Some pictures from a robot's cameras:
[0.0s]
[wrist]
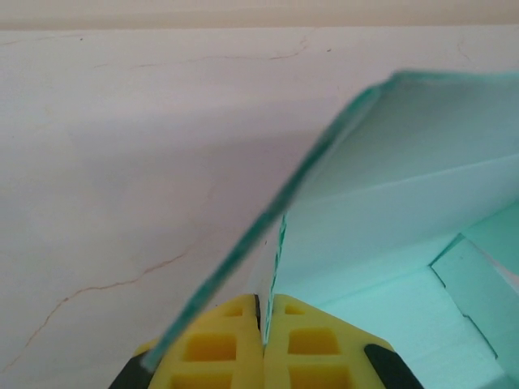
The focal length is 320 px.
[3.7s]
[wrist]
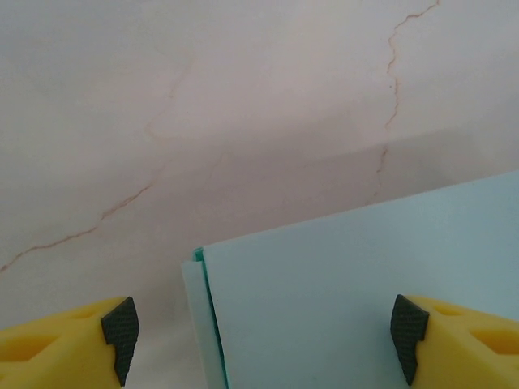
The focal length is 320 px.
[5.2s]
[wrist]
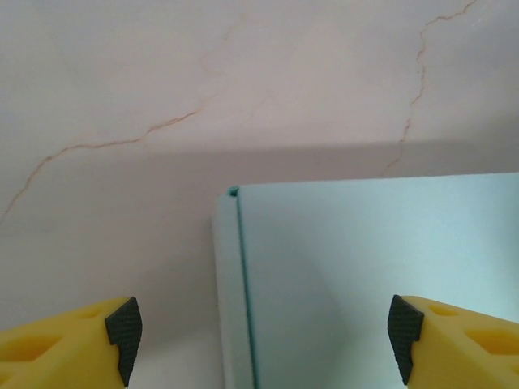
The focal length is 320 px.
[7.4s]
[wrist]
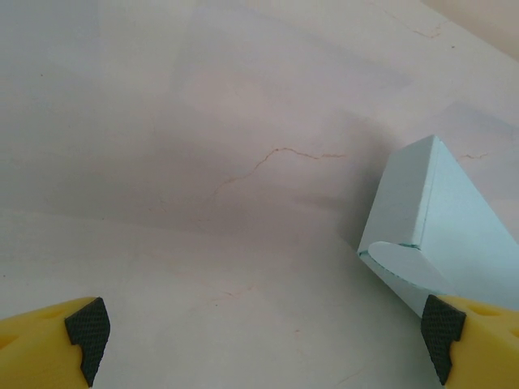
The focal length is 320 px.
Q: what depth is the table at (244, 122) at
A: 23.9 centimeters
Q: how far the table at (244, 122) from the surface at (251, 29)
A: 9.4 centimeters
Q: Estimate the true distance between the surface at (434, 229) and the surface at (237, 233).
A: 12.4 centimeters
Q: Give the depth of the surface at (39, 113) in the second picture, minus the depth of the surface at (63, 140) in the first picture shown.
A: -9.4 centimeters
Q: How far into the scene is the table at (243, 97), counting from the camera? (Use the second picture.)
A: 16.8 centimeters
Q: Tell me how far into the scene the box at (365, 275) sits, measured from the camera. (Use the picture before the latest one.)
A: 11.7 centimeters
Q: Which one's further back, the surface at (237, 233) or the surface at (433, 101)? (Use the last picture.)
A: the surface at (433, 101)
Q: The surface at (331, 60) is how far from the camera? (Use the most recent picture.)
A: 30.7 centimeters
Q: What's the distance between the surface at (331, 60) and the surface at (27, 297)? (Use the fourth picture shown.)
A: 29.8 centimeters
